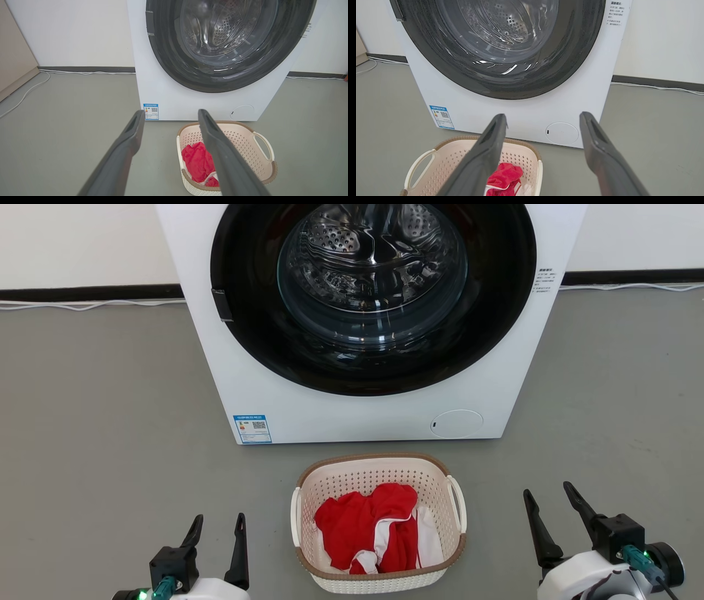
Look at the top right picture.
the basket at pixel column 447, row 162–the surface at column 452, row 152 distance ... 2.8 cm.
Distance (the surface at column 539, row 160, the surface at column 487, row 1) ... 41.6 cm.
line length the surface at column 688, row 179 to the surface at column 408, row 74 ... 147.8 cm.
camera distance the surface at column 693, row 14 minus the surface at column 539, row 160 ... 23.2 cm.
more remote of the basket at pixel column 447, row 162 and the surface at column 487, row 1 ... The basket at pixel column 447, row 162.
